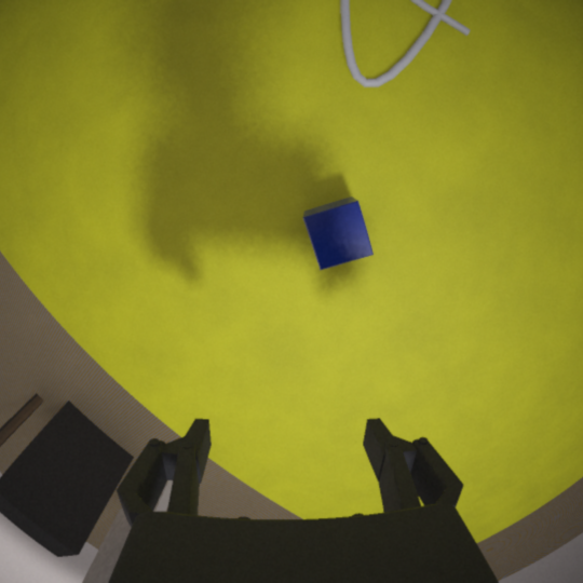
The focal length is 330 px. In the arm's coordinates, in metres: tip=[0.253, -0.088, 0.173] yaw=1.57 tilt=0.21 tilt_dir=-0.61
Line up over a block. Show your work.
Block: at (338, 232)
Spot straight below the gripper: (299, 331)
Error right in the image ≈ 0.021 m
Error up in the image ≈ 0.088 m
Image right, in the arm's axes = (cos(yaw), sin(yaw)) = (cos(1.57), sin(1.57)) = (0.001, 1.000)
Image up, in the arm's axes = (-sin(yaw), cos(yaw)) = (-1.000, 0.001)
Move = error right · image right + error up · image up = 0.021 · (0.001, 1.000) + 0.088 · (-1.000, 0.001) = (-0.088, 0.021) m
Target = tip + move = (0.253, -0.088) + (-0.088, 0.021) = (0.165, -0.067) m
Distance to move = √((-0.088)² + 0.021²) = 0.090 m
Already lined up (within 0.02 m)? 0.090 ≥ 0.02, so no
